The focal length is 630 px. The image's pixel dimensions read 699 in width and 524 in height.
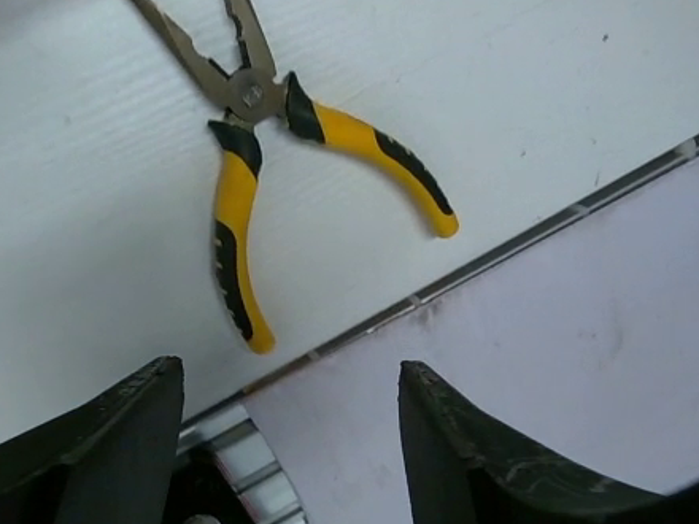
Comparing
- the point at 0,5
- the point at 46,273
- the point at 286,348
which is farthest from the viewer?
the point at 286,348

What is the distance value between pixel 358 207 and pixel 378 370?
0.266 ft

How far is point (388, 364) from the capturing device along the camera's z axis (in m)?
0.297

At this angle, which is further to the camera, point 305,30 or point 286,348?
point 286,348

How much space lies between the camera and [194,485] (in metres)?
0.278

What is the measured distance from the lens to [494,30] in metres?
0.265

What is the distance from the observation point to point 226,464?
0.935 feet

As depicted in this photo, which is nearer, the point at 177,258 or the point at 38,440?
the point at 38,440

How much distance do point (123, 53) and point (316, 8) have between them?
72mm

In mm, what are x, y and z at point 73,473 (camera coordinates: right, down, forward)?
(-37, 28, 79)

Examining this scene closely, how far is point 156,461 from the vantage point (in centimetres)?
12.2

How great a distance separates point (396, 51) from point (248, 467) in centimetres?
19.6

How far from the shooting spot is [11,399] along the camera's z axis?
237mm

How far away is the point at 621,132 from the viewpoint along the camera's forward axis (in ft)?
1.008

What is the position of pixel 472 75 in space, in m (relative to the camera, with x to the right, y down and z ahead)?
(0.051, -0.077, 0.268)

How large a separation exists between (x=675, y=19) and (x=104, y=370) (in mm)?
296

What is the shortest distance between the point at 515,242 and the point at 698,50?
123mm

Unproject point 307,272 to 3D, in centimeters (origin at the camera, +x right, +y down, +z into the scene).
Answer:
(-1.8, 0.5, 26.8)

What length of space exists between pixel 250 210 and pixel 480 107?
0.361ft

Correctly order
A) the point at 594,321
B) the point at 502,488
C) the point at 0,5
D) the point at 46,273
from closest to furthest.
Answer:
the point at 502,488, the point at 0,5, the point at 46,273, the point at 594,321

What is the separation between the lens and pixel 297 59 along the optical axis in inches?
9.39

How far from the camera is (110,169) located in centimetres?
22.5

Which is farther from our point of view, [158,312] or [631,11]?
[631,11]
